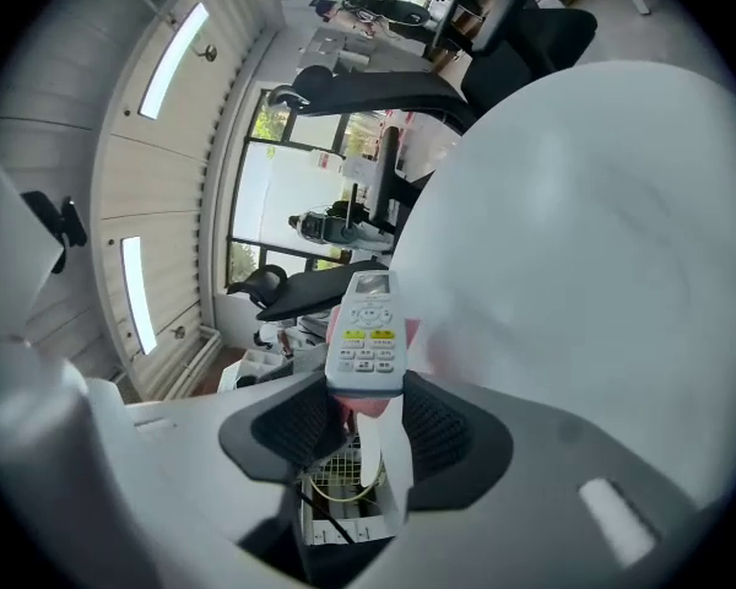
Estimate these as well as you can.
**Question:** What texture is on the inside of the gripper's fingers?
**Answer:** The black pads have a fine, bumpy grid-like texture.

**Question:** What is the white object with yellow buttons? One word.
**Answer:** Remote

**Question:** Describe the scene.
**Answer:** A gripper with black fingers holds a small handheld device beside a large, smooth white surface. Behind it is a room with dark office chairs, windows and long ceiling lights. The view is rotated sideways and has a fisheye look.

**Question:** Can you measure the remote control seen at (367, 333) to the spot at pixel (306, 422)? I need it in inches. A rough figure will do.
**Answer:** 2

**Question:** Depth check: which is nearer the camera, the spot at pixel (442, 437) or the remote control seen at (367, 333)?
**Answer:** spot at pixel (442, 437)

